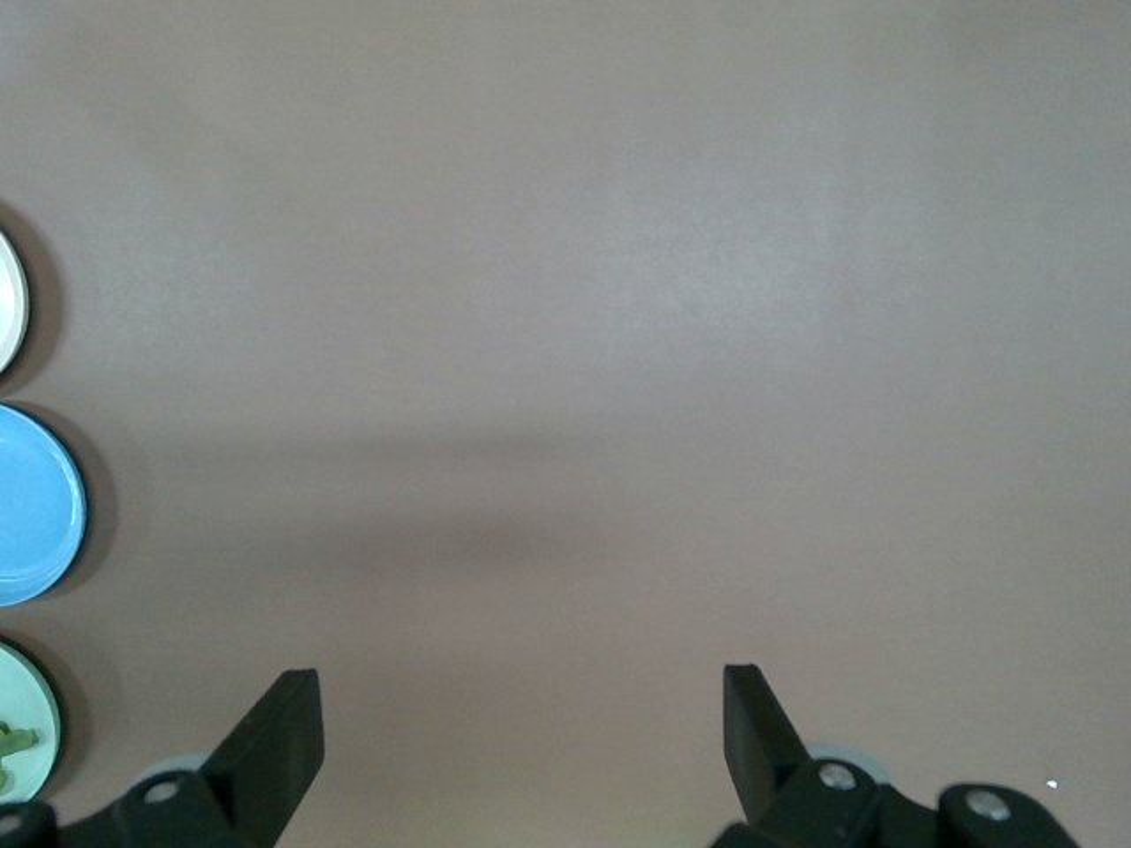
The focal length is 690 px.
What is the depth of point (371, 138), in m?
0.603
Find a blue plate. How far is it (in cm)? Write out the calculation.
Position in the image: (41, 484)
Endpoints: (43, 428), (43, 590)
Size in pixels = 590 - 428 = 162 px
Real size: about 15.9 cm
Depth = focal length * real size / size in pixels = 690 * 15.9 / 162 = 67.7 cm
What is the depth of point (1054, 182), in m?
0.578
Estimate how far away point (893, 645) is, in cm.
63.8
